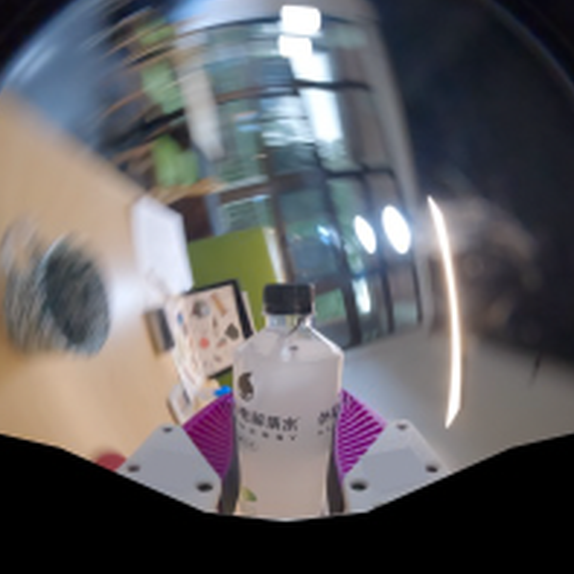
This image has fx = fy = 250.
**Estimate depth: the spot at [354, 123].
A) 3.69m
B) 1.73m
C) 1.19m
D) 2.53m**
D

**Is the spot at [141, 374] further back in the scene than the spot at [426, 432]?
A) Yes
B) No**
B

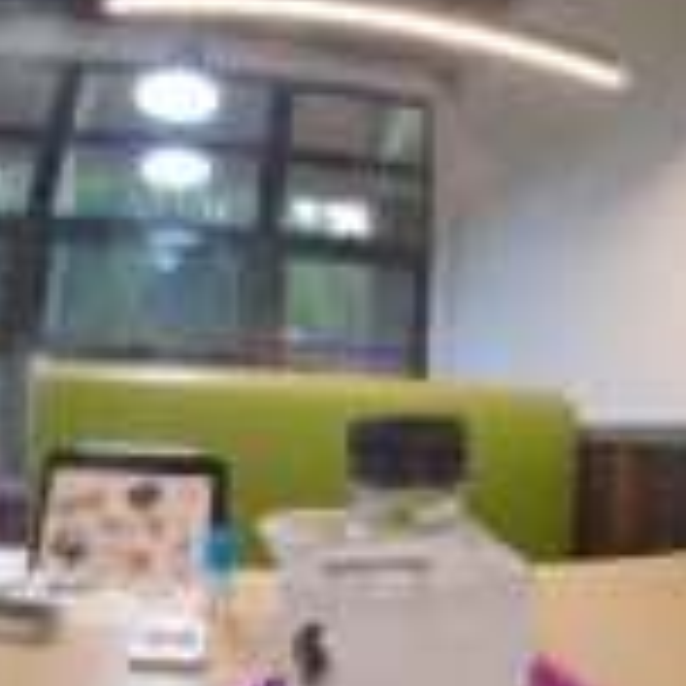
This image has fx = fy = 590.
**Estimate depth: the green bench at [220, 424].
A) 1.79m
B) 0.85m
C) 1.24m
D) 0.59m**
C

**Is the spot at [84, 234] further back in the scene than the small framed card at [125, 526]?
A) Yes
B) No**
A

